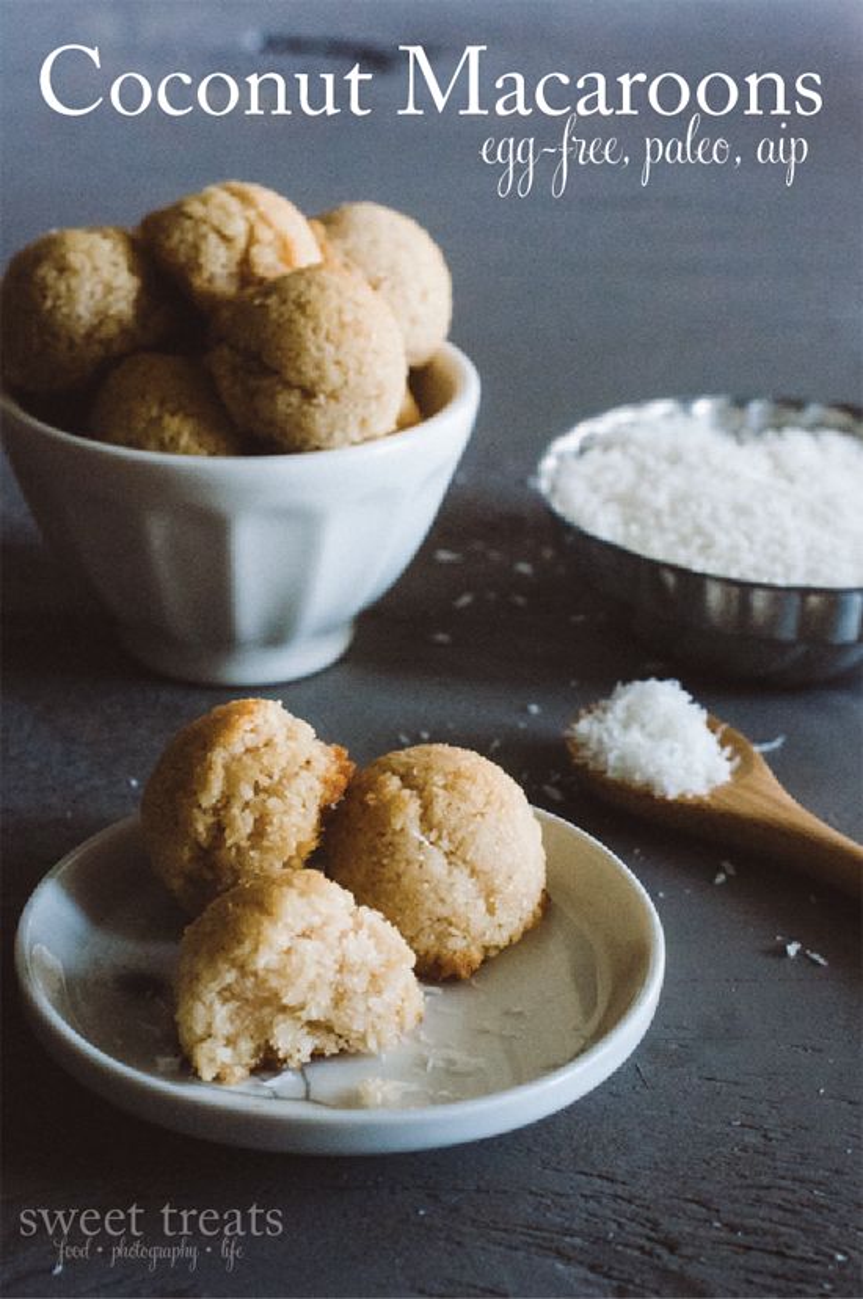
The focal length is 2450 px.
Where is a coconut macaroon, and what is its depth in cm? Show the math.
Pixel: (289, 978)
Opposite edges: (179, 996), (411, 959)
Apparent span = √((411 - 179)² + (996 - 959)²) = 235 px
Real span ≈ 4.4 cm
Distance from the camera = focal length · real span / apparent span = 2450 · 4.4 / 235 = 45.9 cm
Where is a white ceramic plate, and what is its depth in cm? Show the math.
Pixel: (317, 1108)
Opposite edges: (25, 1000), (651, 1014)
Apparent span = √((651 - 25)² + (1014 - 1000)²) = 626 px
Real span ≈ 12.2 cm
Distance from the camera = focal length · real span / apparent span = 2450 · 12.2 / 626 = 47.7 cm
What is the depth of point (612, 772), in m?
0.582
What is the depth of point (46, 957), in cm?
48.7
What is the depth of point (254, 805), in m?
0.494
